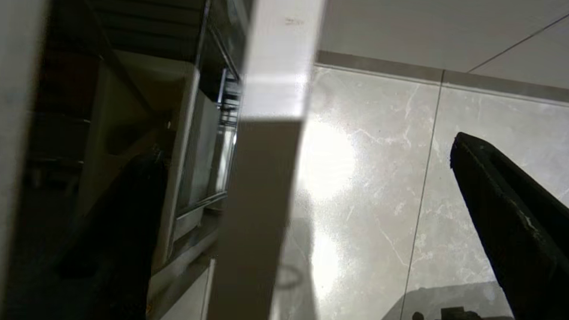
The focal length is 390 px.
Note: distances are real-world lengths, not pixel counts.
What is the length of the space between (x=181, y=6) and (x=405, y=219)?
2.253 feet

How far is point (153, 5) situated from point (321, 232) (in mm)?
629

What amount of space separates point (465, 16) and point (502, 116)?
416 millimetres

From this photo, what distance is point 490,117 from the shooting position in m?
0.88

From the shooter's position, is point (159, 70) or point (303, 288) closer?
point (159, 70)

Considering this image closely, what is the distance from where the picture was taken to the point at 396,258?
872 millimetres

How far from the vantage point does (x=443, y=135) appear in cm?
87.8

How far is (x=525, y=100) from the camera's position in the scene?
0.87 m

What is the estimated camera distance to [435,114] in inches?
34.58

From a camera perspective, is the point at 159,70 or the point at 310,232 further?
the point at 310,232

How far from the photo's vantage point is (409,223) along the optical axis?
876 millimetres

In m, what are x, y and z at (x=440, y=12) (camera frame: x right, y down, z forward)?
(0.211, -0.200, 0.544)

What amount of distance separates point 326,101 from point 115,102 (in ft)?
1.98

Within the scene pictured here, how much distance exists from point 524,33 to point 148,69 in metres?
0.52

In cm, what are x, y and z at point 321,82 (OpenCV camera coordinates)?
(8.2, -17.1, 88.3)

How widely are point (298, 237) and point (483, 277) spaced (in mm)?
425

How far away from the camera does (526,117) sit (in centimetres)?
87.5

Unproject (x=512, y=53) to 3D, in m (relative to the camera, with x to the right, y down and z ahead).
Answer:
(0.368, -0.171, 0.646)

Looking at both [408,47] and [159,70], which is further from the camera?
[408,47]

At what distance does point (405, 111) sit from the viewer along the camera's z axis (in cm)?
88.0

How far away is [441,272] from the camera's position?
875mm
